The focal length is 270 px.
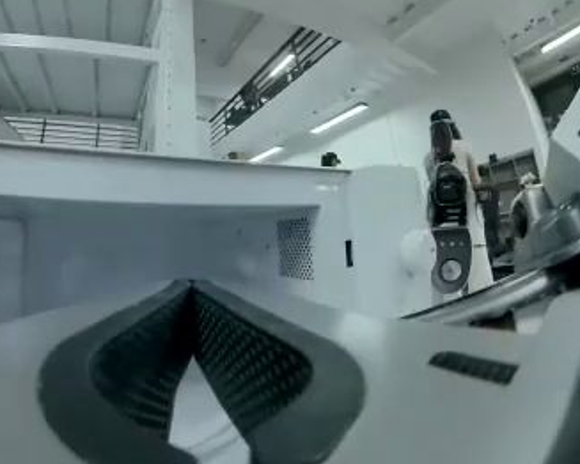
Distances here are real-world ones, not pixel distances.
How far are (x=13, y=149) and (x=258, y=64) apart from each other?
17.693 feet

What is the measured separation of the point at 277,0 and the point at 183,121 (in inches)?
59.24

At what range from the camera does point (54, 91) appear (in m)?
0.671

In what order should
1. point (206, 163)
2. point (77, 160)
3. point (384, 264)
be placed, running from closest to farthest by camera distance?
point (77, 160) → point (206, 163) → point (384, 264)

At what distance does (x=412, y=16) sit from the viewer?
225.1cm

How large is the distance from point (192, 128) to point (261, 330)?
1248 millimetres

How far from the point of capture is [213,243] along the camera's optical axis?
0.402 meters

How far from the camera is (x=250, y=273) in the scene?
323mm

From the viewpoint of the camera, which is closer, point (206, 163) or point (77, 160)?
point (77, 160)

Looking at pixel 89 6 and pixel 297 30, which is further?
pixel 297 30

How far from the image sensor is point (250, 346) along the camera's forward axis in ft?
0.278

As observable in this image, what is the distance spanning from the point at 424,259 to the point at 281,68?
4829 millimetres

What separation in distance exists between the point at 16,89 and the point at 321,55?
347.5cm

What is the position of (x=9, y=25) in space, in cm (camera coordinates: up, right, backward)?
(92.2, -125.6, -52.0)

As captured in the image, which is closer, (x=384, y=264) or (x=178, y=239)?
(x=384, y=264)

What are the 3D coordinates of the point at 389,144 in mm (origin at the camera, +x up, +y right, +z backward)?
(1230, 1544, -4048)

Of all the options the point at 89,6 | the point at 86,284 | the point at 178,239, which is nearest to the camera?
the point at 86,284

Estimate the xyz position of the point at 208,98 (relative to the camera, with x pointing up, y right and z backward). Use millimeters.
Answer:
(3101, -1769, -5502)

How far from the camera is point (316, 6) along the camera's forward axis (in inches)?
76.16

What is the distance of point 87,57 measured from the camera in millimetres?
520

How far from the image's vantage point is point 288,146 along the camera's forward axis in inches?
217.20

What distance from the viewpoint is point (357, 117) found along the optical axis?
4.372 m

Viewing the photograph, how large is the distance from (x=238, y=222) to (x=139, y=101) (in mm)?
976
